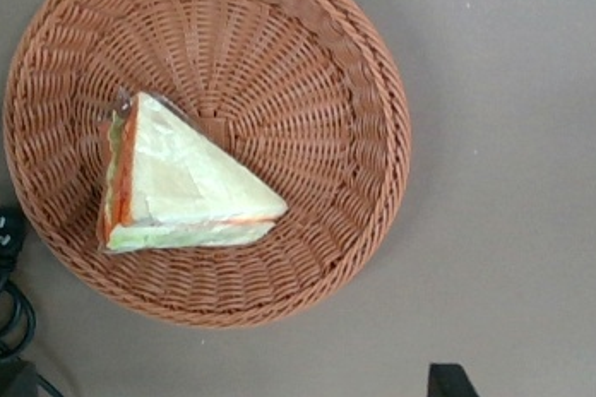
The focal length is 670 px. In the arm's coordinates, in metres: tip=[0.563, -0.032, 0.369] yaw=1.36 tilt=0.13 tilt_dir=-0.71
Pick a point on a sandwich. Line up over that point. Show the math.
Sandwich: at (184, 190)
Going straight down, the gripper lands at: (297, 100)
Offset right in the image ≈ -0.074 m
Offset up in the image ≈ -0.046 m
Image right, in the arm's axes = (cos(yaw), sin(yaw)) = (cos(1.36), sin(1.36)) = (0.209, 0.978)
Image up, in the arm's axes = (-sin(yaw), cos(yaw)) = (-0.978, 0.209)
Move = offset right × image right + offset up × image up = -0.074 × (0.209, 0.978) + (-0.046) × (-0.978, 0.209) = (0.030, -0.082) m
New position = tip + move = (0.563, -0.032) + (0.030, -0.082) = (0.593, -0.114) m
Distance to move = √(0.030² + (-0.082)²) = 0.087 m
Lined up before moving (within 0.02 m)? 0.087 ≥ 0.02, so no
